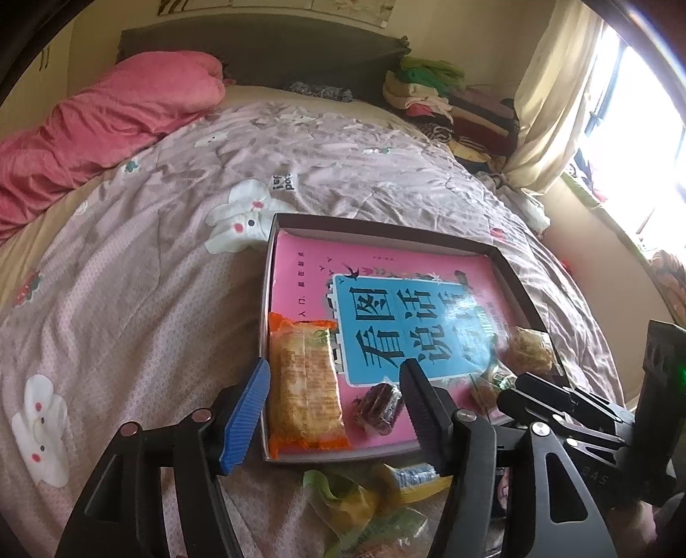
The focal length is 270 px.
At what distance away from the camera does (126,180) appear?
0.977 ft

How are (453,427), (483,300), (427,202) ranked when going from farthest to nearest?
(427,202) > (483,300) > (453,427)

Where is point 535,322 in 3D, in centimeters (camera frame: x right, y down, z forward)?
(23.4, 4.9, 25.9)

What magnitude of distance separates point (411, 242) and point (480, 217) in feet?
0.93

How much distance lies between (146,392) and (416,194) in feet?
1.67

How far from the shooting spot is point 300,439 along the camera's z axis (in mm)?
132

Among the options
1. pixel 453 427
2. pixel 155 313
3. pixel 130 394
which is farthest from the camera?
pixel 155 313

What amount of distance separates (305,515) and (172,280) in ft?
0.69

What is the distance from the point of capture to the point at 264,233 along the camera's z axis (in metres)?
0.28

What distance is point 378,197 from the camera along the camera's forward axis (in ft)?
1.39

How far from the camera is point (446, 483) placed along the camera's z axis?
0.12 metres

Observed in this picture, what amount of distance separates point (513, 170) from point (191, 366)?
1.89 meters

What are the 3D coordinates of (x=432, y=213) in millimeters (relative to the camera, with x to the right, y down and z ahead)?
(154, -113, 430)

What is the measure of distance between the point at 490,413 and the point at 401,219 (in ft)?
0.97

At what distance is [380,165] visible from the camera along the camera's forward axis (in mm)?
552

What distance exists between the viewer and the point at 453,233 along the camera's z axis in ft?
1.34

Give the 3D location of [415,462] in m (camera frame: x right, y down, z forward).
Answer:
(0.045, 0.112, 0.131)

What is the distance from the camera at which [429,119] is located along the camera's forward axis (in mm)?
1344

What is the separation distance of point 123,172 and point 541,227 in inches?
67.72

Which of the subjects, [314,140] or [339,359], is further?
[314,140]

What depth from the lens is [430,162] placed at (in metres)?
0.71

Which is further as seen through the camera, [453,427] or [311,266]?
[311,266]
